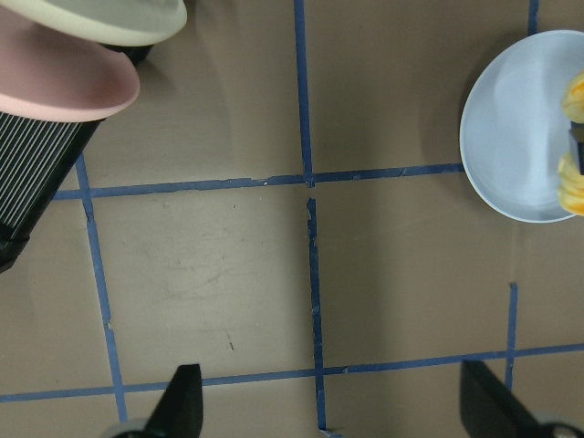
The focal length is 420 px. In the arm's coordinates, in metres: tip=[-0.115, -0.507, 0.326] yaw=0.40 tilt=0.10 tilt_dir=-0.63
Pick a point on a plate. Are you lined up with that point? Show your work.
Plate: pixel (514, 123)
Going straight down, the gripper lands at: (290, 217)
Error right in the picture ≈ 0.249 m
Error up in the picture ≈ 0.102 m
Picture right, in the arm's axes = (cos(yaw), sin(yaw)) = (cos(0.40), sin(0.40)) = (0.921, 0.389)
Picture up, in the arm's axes = (-sin(yaw), cos(yaw)) = (-0.389, 0.921)
Move = error right × picture right + error up × picture up = 0.249 × (0.921, 0.389) + 0.102 × (-0.389, 0.921) = (0.190, 0.191) m
Target = tip + move = (-0.115, -0.507) + (0.190, 0.191) = (0.075, -0.316) m
Distance to move = √(0.190² + 0.191²) = 0.269 m
Lined up (within 0.02 m)? 0.269 ≥ 0.02, so no
